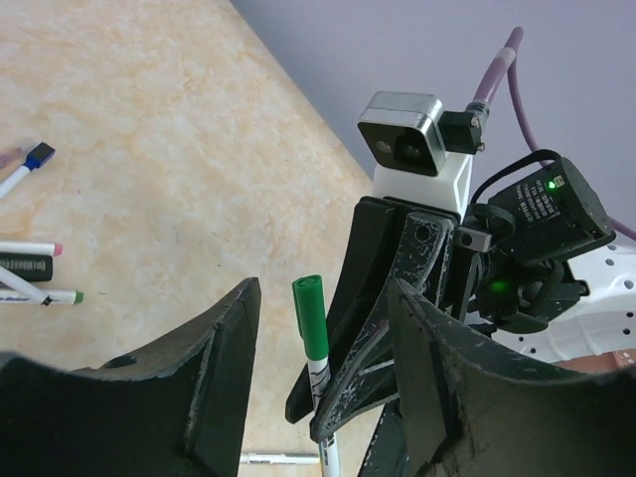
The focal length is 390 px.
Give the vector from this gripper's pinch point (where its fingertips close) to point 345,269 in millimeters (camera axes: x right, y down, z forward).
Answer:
(11, -2, 69)

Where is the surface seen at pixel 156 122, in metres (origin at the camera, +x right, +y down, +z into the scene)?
(-0.214, -0.149, 0.494)

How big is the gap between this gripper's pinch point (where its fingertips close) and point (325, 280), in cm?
43.2

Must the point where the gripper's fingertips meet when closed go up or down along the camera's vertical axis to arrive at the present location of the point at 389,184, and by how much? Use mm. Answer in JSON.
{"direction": "up", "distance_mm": 51}

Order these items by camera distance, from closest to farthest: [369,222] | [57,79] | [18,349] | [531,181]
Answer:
[369,222]
[531,181]
[18,349]
[57,79]

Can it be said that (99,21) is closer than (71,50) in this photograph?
No

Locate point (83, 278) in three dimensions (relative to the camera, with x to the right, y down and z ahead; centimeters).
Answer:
(-22.7, 3.8, 36.6)

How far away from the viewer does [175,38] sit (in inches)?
22.80

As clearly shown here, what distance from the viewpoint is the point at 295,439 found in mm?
443

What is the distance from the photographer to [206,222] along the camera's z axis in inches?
19.01

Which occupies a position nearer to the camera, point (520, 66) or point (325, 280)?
point (325, 280)

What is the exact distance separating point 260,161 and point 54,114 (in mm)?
265

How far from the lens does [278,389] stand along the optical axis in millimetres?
455

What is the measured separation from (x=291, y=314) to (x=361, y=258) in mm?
317

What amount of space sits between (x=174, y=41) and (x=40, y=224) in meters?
0.358

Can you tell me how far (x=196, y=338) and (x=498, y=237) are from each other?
222 mm

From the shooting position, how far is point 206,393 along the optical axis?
0.081 m

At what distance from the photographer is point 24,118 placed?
0.389 metres

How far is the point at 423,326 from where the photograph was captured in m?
0.096

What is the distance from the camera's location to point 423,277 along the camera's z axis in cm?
19.8

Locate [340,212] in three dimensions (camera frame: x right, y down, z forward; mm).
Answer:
(30, -46, 671)

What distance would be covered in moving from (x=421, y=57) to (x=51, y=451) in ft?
2.459

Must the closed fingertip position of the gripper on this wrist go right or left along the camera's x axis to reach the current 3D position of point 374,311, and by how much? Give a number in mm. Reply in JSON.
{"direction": "right", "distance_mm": 25}

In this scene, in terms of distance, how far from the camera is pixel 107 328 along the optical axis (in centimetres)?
36.2

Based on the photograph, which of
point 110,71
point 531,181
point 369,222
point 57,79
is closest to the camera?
point 369,222

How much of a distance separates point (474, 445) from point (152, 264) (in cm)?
40.9
